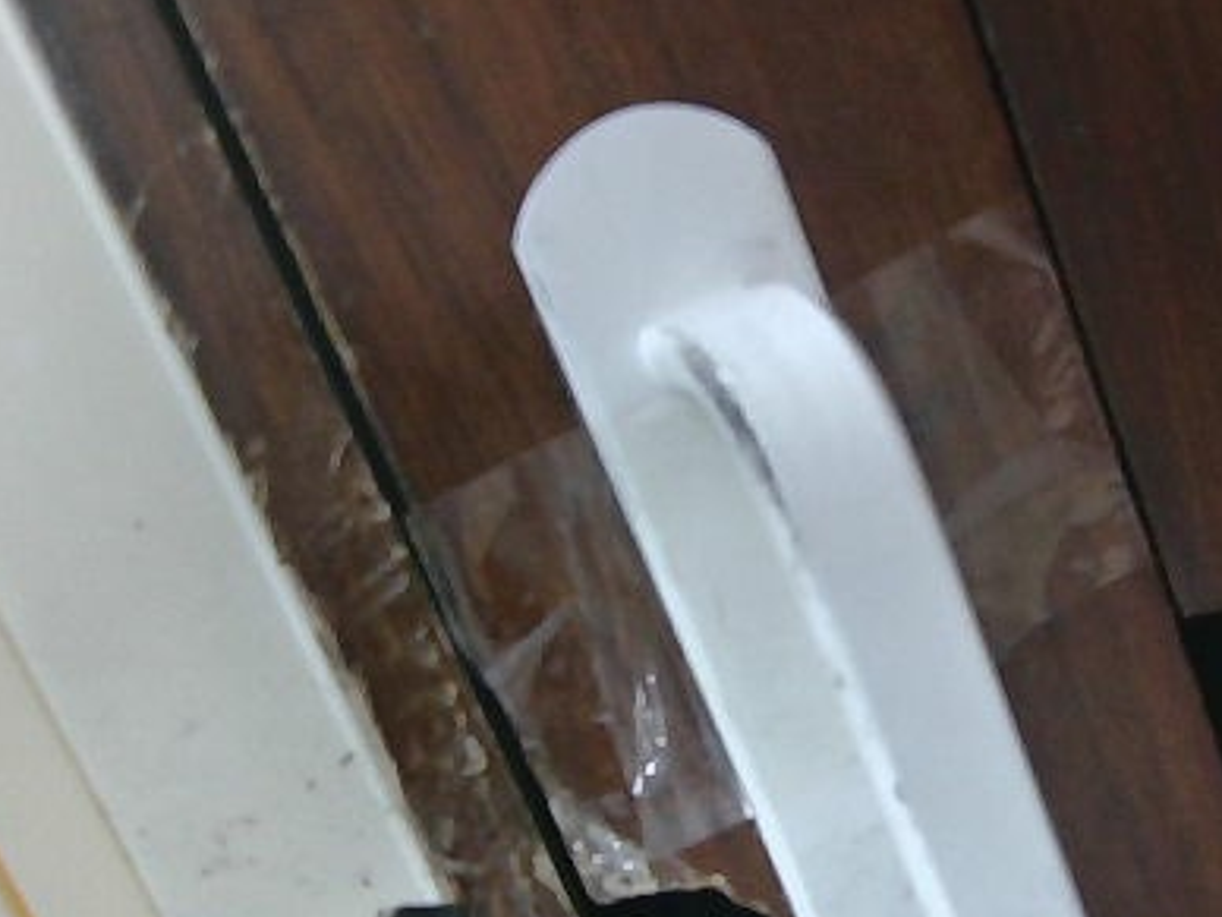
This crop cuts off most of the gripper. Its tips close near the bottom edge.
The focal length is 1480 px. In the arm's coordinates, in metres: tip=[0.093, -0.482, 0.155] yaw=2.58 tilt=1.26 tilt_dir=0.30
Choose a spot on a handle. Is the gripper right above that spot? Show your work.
Handle: at (741, 423)
Where the gripper would land: (922, 890)
Offset right in the picture ≈ -0.034 m
Offset up in the picture ≈ 0.045 m
Picture right, in the arm's axes = (cos(yaw), sin(yaw)) = (cos(2.58), sin(2.58)) = (-0.846, 0.533)
Picture up, in the arm's axes = (-sin(yaw), cos(yaw)) = (-0.533, -0.846)
Move = offset right × picture right + offset up × picture up = -0.034 × (-0.846, 0.533) + 0.045 × (-0.533, -0.846) = (0.005, -0.056) m
New position = tip + move = (0.093, -0.482) + (0.005, -0.056) = (0.098, -0.538) m
Length of the move = √(0.005² + (-0.056)²) = 0.056 m
Lined up (within 0.02 m)? 0.056 ≥ 0.02, so no
